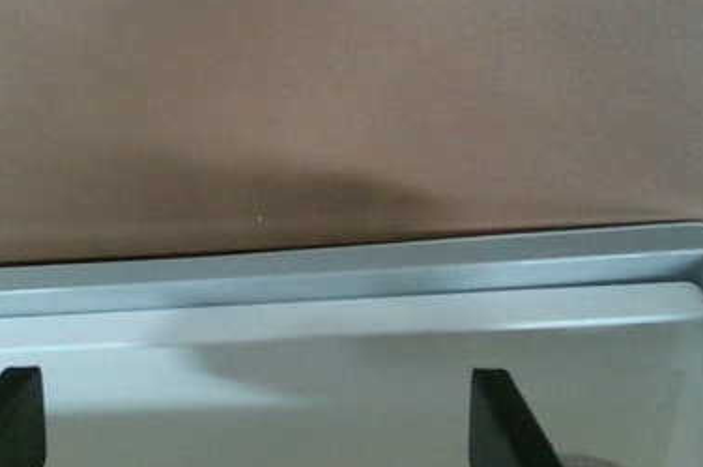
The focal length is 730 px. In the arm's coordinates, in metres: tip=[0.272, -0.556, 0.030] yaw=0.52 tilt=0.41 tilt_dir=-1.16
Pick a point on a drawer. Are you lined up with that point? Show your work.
Drawer: pixel (260, 288)
Going straight down, the gripper lands at: (263, 363)
Offset right in the picture ≈ -0.001 m
Offset up in the picture ≈ 0.014 m
Picture right, in the arm's axes = (cos(yaw), sin(yaw)) = (cos(0.52), sin(0.52)) = (0.868, 0.497)
Picture up, in the arm's axes = (-sin(yaw), cos(yaw)) = (-0.497, 0.868)
Move = offset right · picture right + offset up · picture up = -0.001 · (0.868, 0.497) + 0.014 · (-0.497, 0.868) = (-0.008, 0.012) m
New position = tip + move = (0.272, -0.556) + (-0.008, 0.012) = (0.264, -0.544) m
Length of the move = √((-0.008)² + 0.012²) = 0.014 m
Lined up (within 0.02 m)? 0.014 < 0.02, so yes
